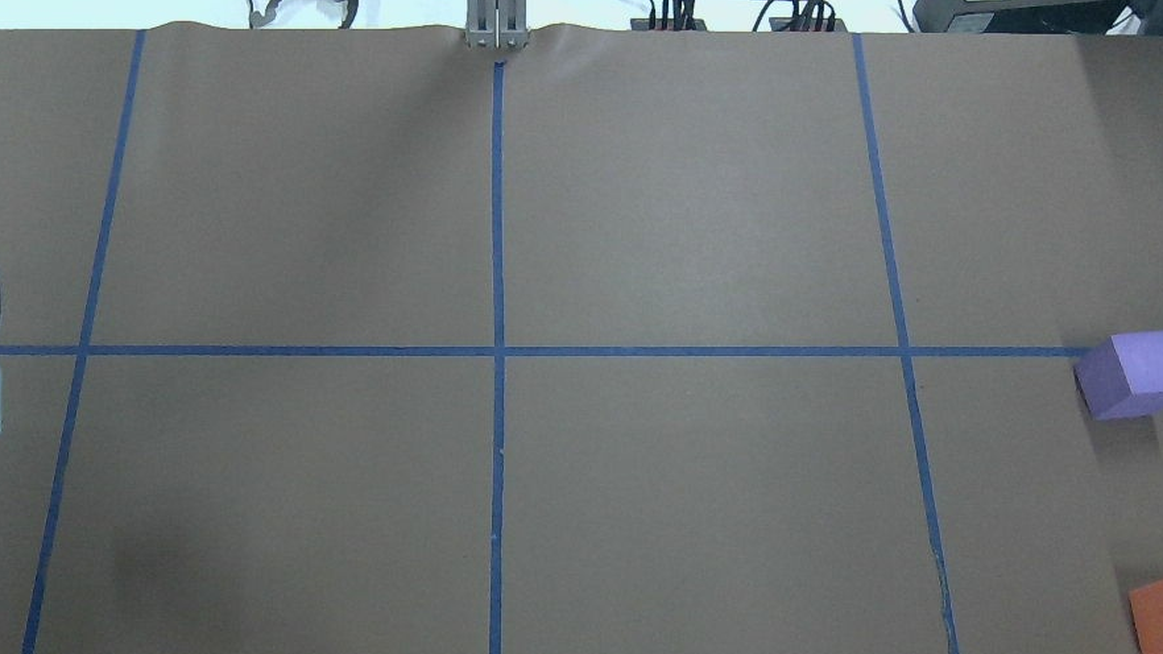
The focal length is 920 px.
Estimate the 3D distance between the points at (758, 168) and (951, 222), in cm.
20.6
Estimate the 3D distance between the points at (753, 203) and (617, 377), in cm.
25.5
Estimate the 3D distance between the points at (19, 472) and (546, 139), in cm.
62.3
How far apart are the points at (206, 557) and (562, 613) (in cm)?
32.2
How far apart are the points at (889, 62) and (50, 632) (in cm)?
103.7
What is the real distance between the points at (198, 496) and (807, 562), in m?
0.557
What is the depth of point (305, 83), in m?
1.018
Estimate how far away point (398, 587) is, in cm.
82.0
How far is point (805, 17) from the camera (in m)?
1.128
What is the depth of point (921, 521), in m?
0.847
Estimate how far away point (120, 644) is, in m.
0.795
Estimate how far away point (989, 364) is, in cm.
90.2
